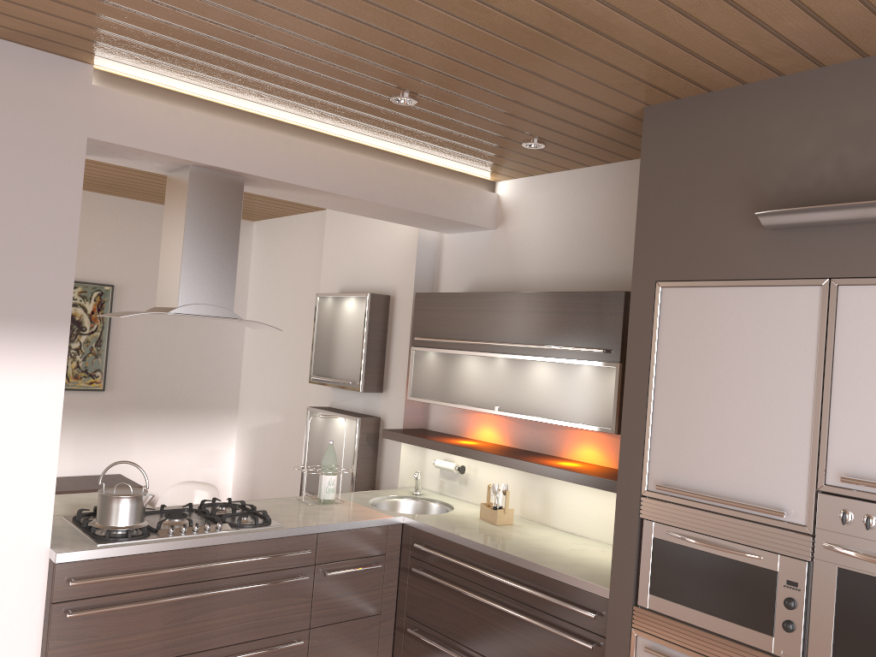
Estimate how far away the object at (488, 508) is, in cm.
380.8
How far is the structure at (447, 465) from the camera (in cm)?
427.8
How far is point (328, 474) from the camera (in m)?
3.881
